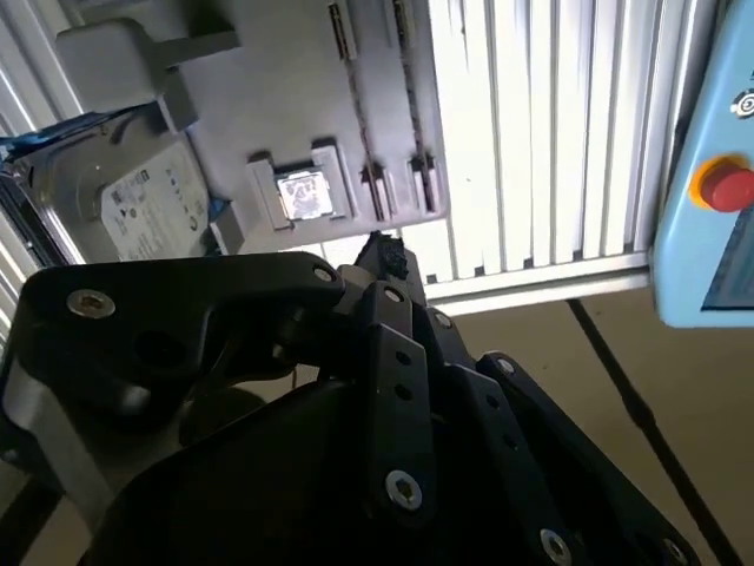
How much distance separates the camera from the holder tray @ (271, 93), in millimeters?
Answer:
307 mm
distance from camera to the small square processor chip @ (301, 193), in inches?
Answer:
13.0 in
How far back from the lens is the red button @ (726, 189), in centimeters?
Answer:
29.3 cm
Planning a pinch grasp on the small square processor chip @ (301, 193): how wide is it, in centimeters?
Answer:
3.5 cm
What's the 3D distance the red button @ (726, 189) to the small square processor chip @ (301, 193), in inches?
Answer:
11.0 in
